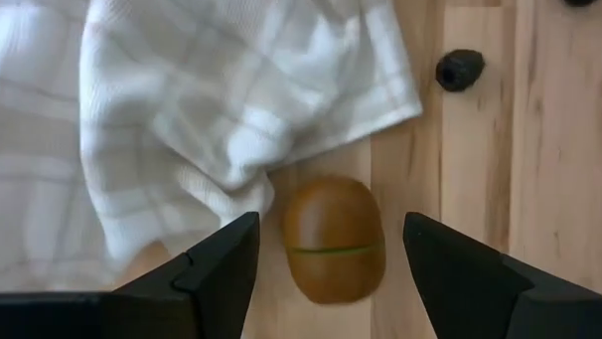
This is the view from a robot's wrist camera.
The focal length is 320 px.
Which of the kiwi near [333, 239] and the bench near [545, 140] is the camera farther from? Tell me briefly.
It would be the bench.

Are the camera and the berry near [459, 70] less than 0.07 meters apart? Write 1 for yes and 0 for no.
0

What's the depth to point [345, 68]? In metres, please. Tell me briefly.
Point [345, 68] sits about 0.174 meters away.

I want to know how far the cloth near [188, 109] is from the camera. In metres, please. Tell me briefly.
About 0.153 meters from the camera.

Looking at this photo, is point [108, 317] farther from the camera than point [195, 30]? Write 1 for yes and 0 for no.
0

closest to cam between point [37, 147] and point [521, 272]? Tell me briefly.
That's point [521, 272].

